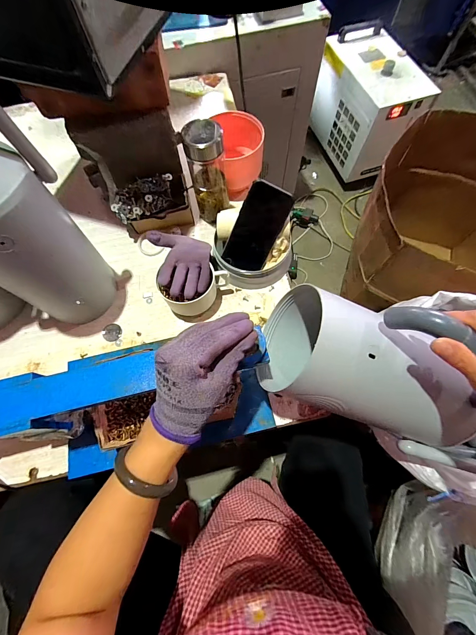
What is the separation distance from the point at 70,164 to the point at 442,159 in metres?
1.335

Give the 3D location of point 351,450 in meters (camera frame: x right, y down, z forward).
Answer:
(0.234, 0.272, 0.580)

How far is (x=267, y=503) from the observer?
0.588m

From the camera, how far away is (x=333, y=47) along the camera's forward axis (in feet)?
4.058

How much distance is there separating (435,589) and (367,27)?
77.23 inches

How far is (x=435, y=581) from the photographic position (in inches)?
17.93

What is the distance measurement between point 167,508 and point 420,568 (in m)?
0.777

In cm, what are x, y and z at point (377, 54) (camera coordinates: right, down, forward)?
(61.8, -116.4, 125.1)

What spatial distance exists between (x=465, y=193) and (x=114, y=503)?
5.343 ft

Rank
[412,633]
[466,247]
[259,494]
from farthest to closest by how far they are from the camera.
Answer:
[466,247] → [259,494] → [412,633]

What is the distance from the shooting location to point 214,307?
0.578 m

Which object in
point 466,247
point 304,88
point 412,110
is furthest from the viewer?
point 466,247

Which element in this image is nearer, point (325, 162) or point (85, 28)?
point (85, 28)

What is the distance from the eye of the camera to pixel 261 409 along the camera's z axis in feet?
1.599

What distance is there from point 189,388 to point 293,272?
1168mm

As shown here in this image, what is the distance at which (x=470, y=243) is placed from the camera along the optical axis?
50.48 inches

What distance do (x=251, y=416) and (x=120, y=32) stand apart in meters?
0.589

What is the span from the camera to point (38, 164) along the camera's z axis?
37.4 centimetres

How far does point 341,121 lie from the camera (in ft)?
4.514

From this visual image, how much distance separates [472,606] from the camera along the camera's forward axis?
0.609 m

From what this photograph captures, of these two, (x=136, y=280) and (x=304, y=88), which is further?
(x=304, y=88)

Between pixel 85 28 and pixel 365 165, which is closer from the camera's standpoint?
pixel 85 28

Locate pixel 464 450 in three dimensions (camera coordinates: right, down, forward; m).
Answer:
(0.470, 0.276, 0.587)
